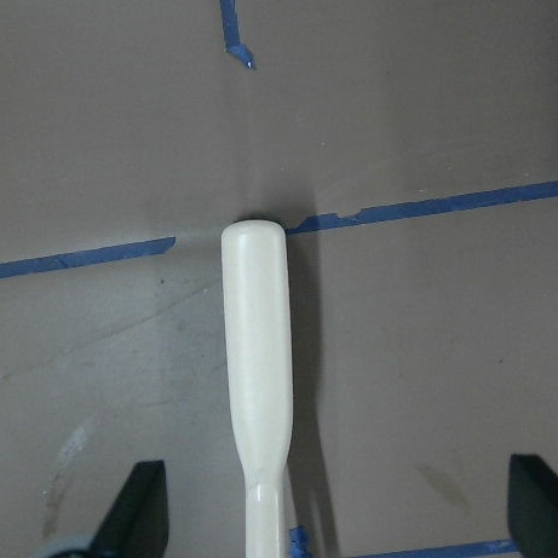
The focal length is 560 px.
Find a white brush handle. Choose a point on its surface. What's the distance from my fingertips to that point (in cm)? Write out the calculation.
Where the fingertips would meet: at (333, 470), depth ≈ 16.0 cm
White brush handle: at (256, 285), depth ≈ 33.1 cm
Ahead = object depth − fingertip depth = 33.1 − 16.0 = 17.1 cm
Right of the fingertips ≈ -3.3 cm
Down from the fingertips ≈ -4.7 cm
Straight-line distance = √(ahead² + right² + down²) = √(17.1² + (-3.3)² + (-4.7)²) = 18.0 cm
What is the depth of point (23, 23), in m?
0.380
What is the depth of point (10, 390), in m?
0.400
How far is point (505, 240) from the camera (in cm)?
37.4
